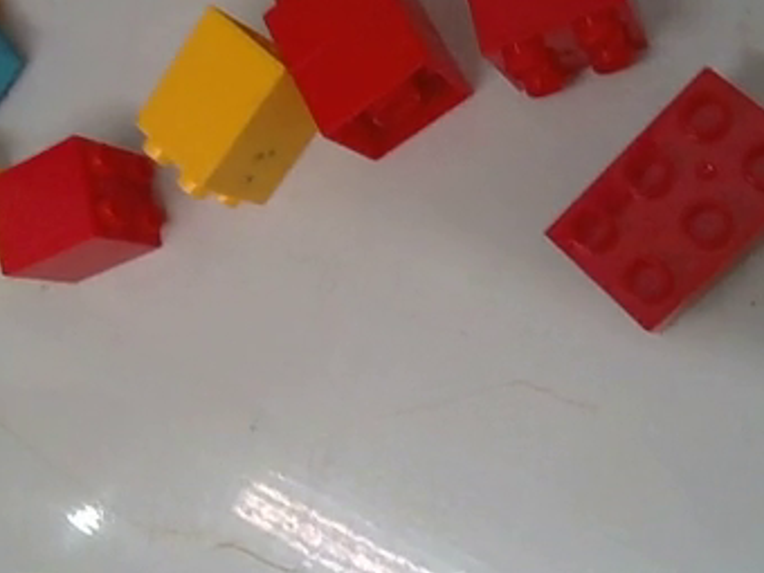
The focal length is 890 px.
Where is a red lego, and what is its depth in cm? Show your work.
Pixel: (715, 171)
Endpoints: (632, 142), (743, 253)
Apparent span = √((743 - 632)² + (253 - 142)²) = 157 px
Physical span ≈ 3.2 cm
Distance = focal length × physical span / apparent span = 890 × 3.2 / 157 = 18.1 cm
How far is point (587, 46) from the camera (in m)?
0.190
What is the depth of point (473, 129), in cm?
22.7
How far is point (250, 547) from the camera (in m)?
0.254
